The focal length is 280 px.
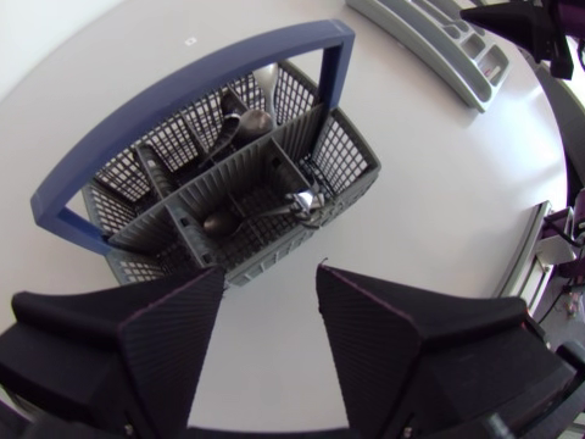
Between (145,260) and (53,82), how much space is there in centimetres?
43.7

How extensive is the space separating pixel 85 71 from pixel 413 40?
587mm

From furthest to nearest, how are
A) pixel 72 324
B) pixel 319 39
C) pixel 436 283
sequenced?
1. pixel 436 283
2. pixel 319 39
3. pixel 72 324

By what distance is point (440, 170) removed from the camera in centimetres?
35.7

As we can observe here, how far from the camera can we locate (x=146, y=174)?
0.688 ft

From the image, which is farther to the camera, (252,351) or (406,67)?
(406,67)

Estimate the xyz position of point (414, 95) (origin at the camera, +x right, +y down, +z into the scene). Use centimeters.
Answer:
(20.2, -19.4, 38.3)

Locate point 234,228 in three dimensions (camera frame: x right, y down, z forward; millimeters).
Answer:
(-56, 9, 264)

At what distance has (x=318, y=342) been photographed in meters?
0.291

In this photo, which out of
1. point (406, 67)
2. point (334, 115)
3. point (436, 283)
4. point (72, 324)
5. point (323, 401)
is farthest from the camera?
point (406, 67)

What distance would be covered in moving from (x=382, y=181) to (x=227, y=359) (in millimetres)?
285

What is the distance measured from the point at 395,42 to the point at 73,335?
1.840ft

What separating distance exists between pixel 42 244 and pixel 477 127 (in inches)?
28.21

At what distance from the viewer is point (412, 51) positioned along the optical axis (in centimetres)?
40.5

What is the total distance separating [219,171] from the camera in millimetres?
208

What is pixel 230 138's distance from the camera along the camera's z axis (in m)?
0.219

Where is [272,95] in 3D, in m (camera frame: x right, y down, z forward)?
(-0.018, -0.117, 0.243)

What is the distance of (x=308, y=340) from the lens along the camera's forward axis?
290 mm

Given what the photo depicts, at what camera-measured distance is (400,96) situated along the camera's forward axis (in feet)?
1.238

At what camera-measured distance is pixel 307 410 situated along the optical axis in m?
0.271

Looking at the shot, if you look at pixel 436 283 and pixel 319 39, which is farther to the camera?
pixel 436 283

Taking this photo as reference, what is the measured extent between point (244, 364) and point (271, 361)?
30mm

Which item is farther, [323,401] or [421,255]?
[421,255]
